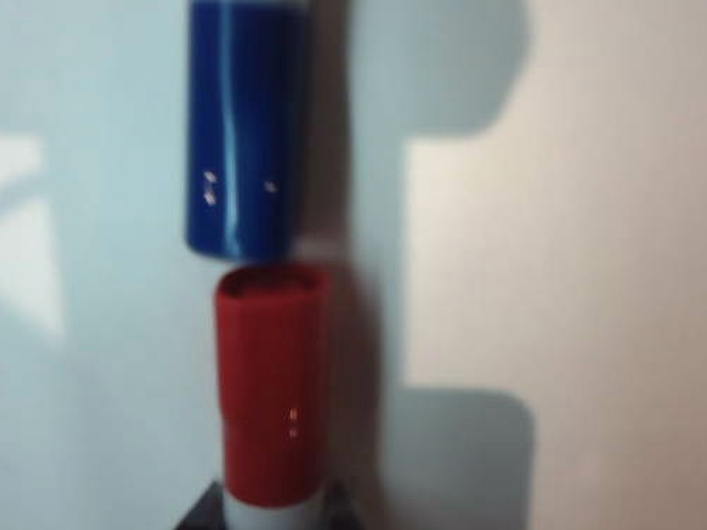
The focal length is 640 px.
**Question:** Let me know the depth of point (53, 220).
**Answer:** 0.095 meters

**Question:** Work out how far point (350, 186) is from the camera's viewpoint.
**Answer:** 0.091 meters

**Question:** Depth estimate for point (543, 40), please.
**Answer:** 0.084 meters

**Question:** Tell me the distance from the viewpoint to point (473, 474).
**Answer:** 0.103 meters

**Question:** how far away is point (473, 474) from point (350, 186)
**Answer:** 0.050 meters

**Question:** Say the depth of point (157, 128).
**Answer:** 0.090 meters

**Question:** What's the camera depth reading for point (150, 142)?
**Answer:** 0.091 meters

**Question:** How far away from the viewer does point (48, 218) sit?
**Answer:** 0.095 meters

